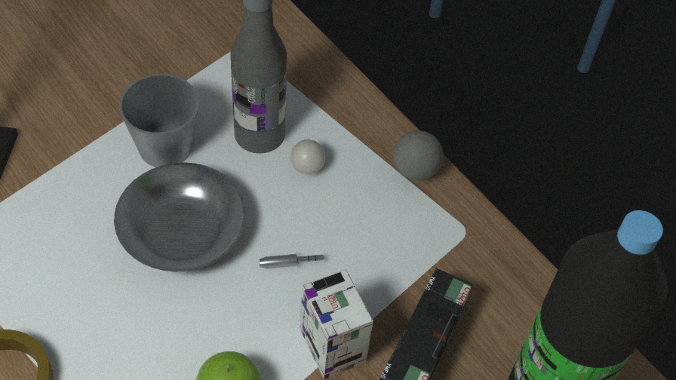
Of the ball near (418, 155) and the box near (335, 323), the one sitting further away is the ball.
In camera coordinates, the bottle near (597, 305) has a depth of 79.8 cm.
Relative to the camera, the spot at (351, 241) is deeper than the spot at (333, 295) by 14.6 cm.
